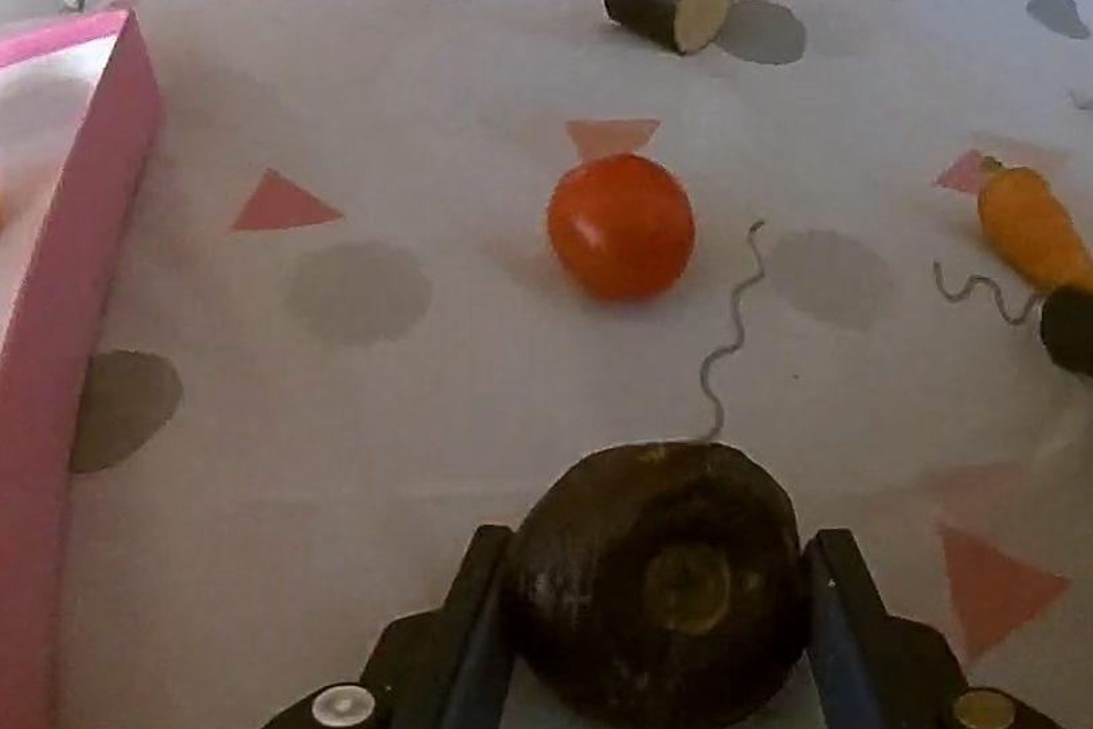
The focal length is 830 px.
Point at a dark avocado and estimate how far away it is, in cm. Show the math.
Position in the image: (654, 587)
Opposite edges: (507, 598), (806, 578)
Span in the image = √((806 − 507)² + (598 − 578)²) = 300 px
True span ≈ 4.0 cm
Depth = focal length × true span / span in the image = 830 × 4.0 / 300 = 11.1 cm
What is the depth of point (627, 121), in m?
0.211
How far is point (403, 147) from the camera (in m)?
0.192
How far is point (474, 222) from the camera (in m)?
0.177
